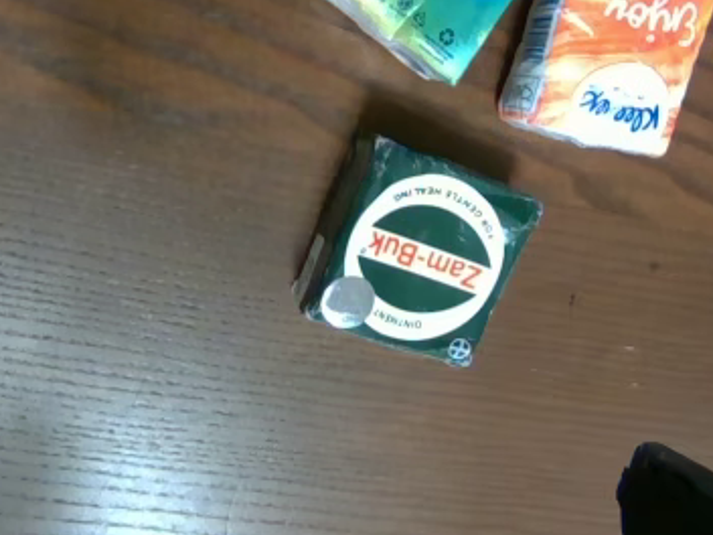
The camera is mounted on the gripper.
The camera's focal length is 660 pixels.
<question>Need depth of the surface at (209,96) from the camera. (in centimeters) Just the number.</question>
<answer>20.4</answer>
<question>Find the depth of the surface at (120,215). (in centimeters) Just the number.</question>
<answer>20.4</answer>
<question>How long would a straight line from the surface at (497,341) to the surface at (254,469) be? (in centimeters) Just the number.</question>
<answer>10.5</answer>
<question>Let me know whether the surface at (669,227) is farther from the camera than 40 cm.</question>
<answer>nope</answer>
